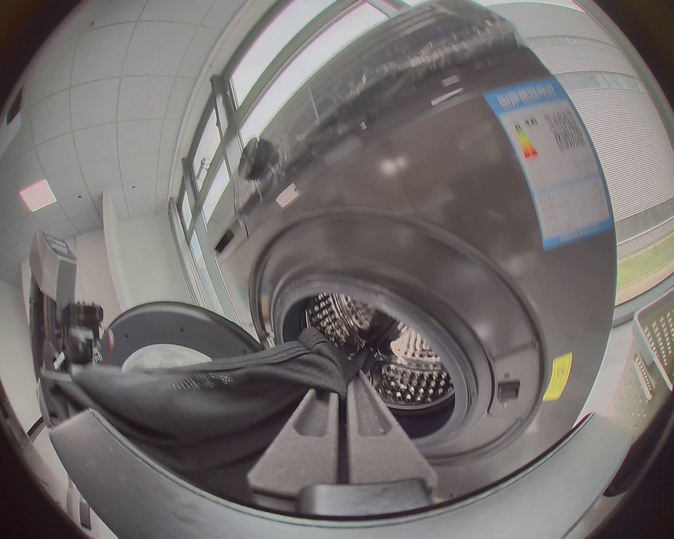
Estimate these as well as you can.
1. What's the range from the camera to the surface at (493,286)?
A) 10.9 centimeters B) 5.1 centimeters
A
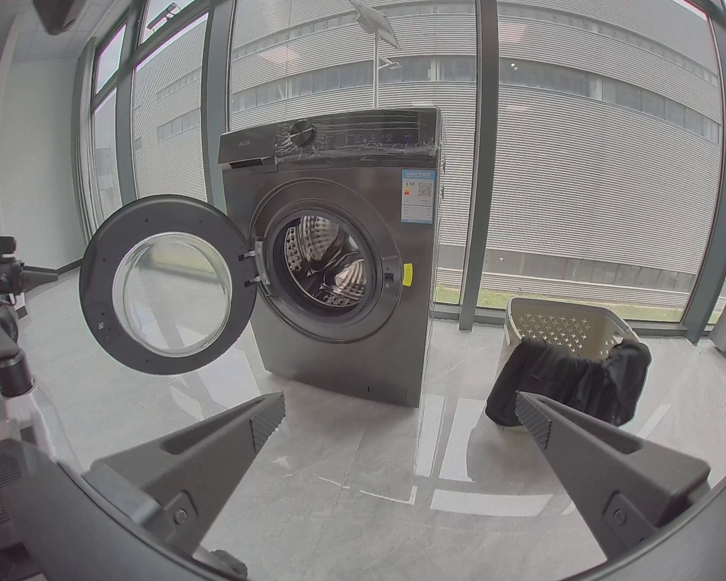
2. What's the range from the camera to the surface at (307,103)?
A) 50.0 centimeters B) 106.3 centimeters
B
